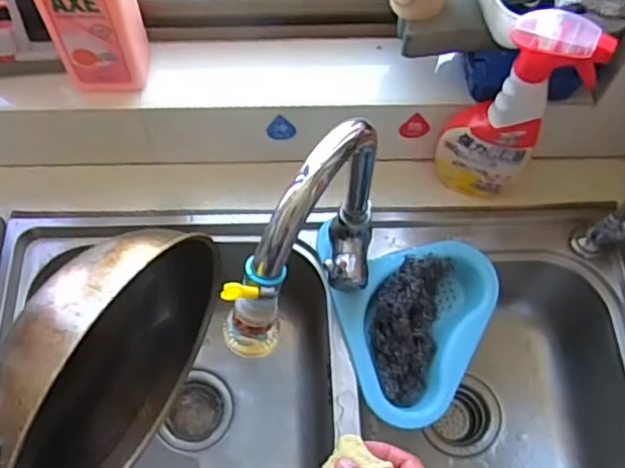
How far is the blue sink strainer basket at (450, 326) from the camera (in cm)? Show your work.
Edge pixels: (414, 247), (414, 429)
Real size ≈ 21.3 cm
Size in the image = 429 - 247 = 182 px
Focal length ≈ 610 px
Distance = focal length × real size / size in the image = 610 × 21.3 / 182 = 71.4 cm
